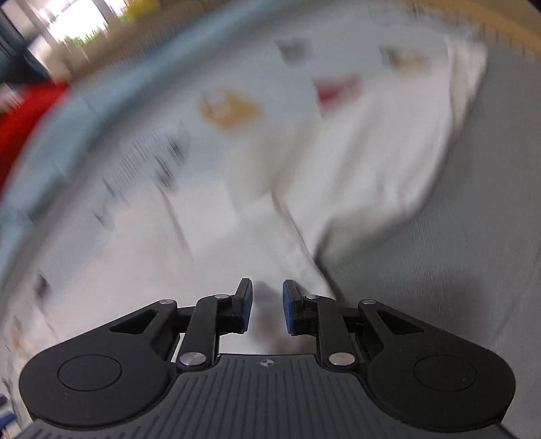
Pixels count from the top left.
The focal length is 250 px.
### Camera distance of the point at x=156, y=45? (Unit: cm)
71.1 cm

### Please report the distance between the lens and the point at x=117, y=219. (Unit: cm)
32.2 cm

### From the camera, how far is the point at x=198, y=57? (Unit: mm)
489 mm

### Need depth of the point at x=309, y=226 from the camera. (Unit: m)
0.209 m

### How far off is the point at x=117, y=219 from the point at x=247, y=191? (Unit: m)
0.210 m

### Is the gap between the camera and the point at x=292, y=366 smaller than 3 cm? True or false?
False

